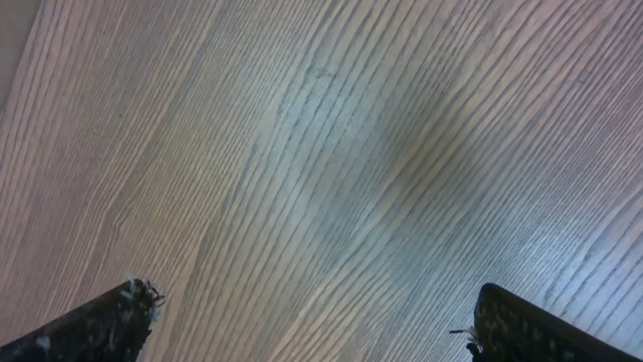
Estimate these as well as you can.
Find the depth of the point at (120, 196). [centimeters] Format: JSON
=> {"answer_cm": 33.3}
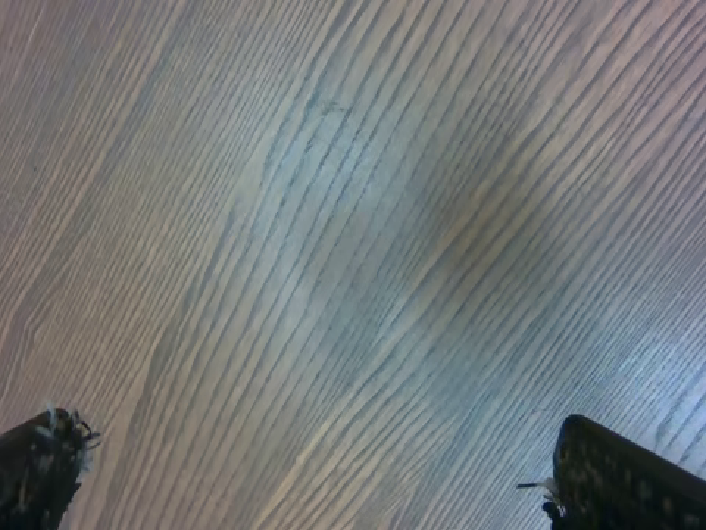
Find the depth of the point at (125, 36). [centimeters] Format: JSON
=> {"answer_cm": 28.9}
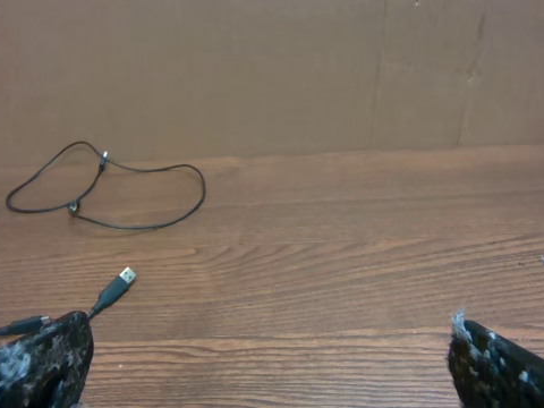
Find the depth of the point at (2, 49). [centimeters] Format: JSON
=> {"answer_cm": 54.3}
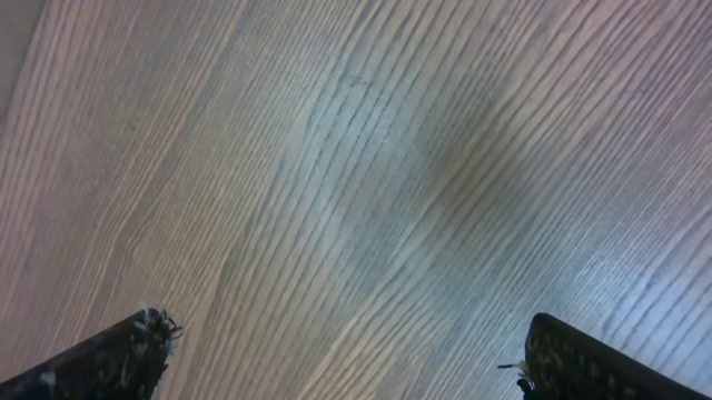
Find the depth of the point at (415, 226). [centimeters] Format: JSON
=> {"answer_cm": 29.2}
